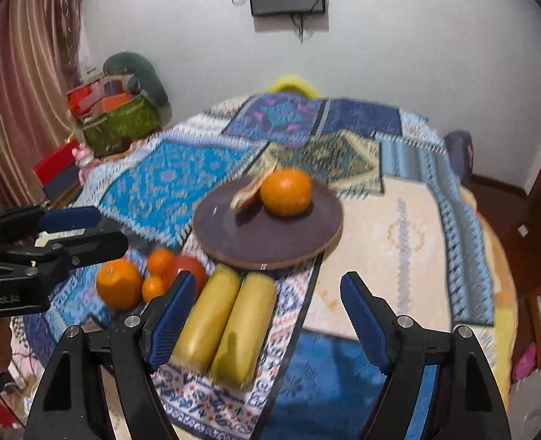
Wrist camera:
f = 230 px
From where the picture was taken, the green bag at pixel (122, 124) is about 116.1cm away.
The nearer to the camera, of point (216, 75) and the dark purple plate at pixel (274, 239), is the dark purple plate at pixel (274, 239).
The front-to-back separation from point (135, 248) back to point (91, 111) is 76.0cm.
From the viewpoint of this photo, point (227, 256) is 24.1cm away.
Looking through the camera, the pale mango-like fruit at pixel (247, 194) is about 28.0cm away.
